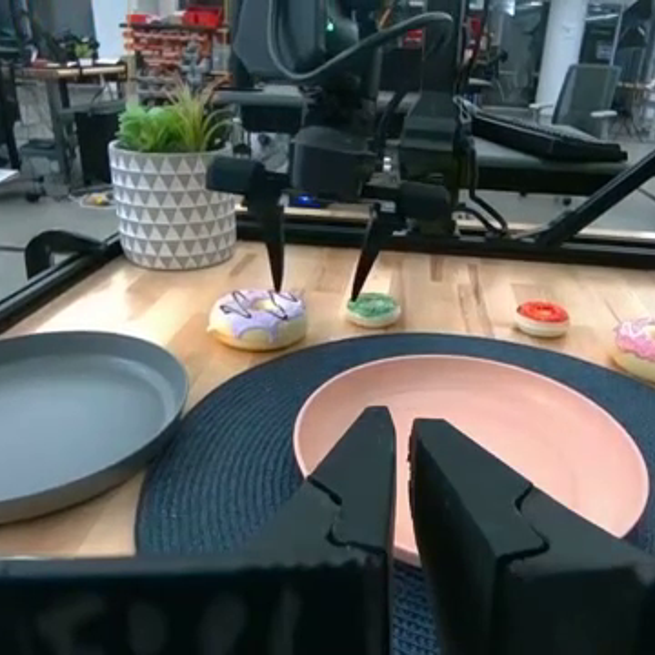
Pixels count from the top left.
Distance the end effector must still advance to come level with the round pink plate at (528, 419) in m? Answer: Roughly 0.257 meters.
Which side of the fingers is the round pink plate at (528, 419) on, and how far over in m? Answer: It comes to 0.106 meters right.
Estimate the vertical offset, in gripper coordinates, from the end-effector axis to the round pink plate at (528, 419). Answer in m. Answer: Shift 0.134 meters down.
